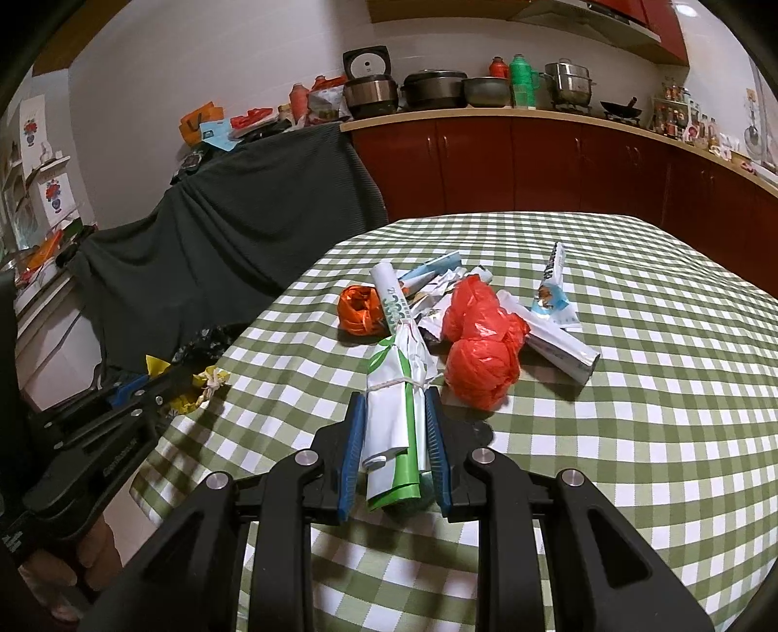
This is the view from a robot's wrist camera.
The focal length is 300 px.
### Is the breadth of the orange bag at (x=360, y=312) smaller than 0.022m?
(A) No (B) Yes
(A)

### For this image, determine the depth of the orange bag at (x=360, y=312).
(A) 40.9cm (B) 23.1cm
(B)

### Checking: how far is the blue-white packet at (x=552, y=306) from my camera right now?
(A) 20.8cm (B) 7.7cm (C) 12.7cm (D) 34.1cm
(A)

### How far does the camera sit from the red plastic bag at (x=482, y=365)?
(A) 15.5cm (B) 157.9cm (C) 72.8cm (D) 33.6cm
(A)

